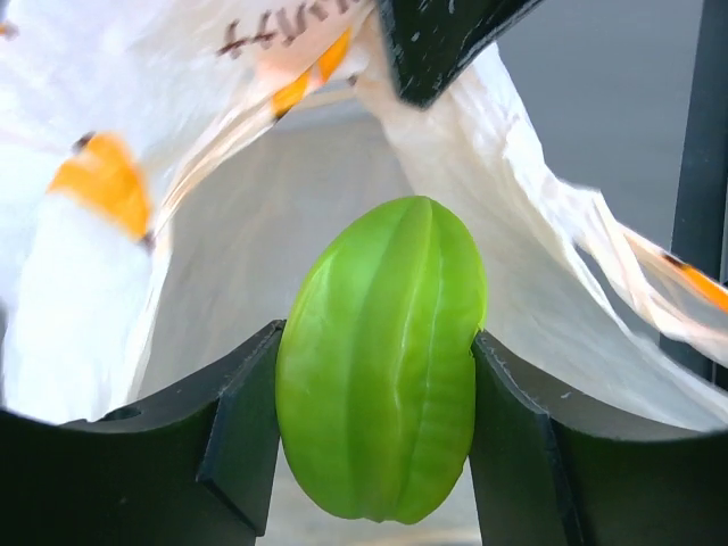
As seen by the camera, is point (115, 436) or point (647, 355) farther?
point (647, 355)

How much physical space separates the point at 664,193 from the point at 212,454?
0.341m

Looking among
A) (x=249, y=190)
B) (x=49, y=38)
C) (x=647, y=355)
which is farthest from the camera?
(x=249, y=190)

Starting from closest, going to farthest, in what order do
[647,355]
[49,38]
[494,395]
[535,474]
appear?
[535,474]
[494,395]
[49,38]
[647,355]

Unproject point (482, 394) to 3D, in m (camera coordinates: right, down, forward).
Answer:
(0.028, 0.030, 0.110)

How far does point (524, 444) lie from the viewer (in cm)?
7.9

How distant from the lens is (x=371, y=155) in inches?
13.11

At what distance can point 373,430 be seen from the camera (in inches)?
4.13

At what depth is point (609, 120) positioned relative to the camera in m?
0.341

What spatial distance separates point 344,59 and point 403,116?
0.094ft

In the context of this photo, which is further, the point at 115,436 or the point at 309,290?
the point at 309,290

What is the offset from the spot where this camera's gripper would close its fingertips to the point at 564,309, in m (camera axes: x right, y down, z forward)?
(0.121, 0.003, 0.127)

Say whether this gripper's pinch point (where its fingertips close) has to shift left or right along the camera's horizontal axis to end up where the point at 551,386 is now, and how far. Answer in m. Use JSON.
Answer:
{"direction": "right", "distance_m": 0.036}

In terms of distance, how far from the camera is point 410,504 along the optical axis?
0.351 feet

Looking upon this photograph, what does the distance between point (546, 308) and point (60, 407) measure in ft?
0.857

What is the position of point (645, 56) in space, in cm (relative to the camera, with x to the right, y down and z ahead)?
(22.8, -18.0, 36.3)

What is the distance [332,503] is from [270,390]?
0.107 ft

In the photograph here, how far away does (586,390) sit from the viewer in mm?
261

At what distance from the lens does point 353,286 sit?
0.382 feet

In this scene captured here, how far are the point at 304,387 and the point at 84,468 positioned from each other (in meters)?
0.064

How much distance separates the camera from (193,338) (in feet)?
0.933

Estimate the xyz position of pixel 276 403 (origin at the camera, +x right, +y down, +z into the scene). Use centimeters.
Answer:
(-2.5, 3.5, 12.0)

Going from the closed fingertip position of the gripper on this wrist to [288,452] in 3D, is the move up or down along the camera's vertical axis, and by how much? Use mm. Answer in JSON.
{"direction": "down", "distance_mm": 27}

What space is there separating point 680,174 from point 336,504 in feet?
1.091

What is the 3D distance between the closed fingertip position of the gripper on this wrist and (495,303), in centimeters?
15.2

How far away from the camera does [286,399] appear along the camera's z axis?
0.113m

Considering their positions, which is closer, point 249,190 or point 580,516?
point 580,516
